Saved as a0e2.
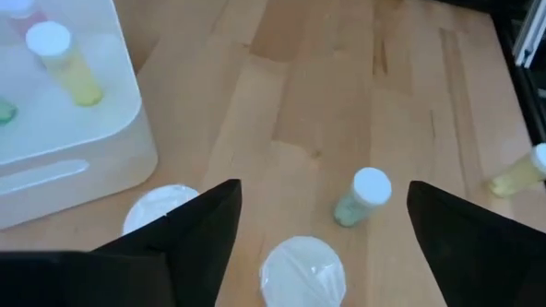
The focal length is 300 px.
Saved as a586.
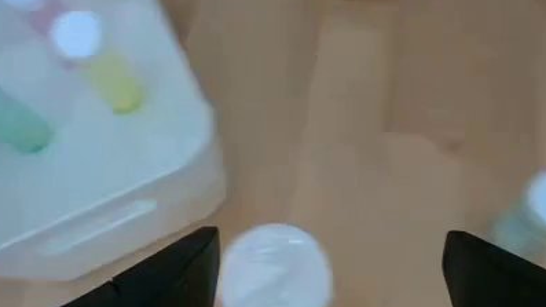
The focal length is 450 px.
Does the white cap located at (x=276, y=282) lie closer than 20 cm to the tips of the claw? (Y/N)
Y.

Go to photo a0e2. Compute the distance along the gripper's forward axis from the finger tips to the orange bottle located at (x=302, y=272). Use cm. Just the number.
2.9

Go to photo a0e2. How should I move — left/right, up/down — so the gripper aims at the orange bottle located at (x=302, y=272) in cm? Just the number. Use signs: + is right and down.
-0.8, +6.2

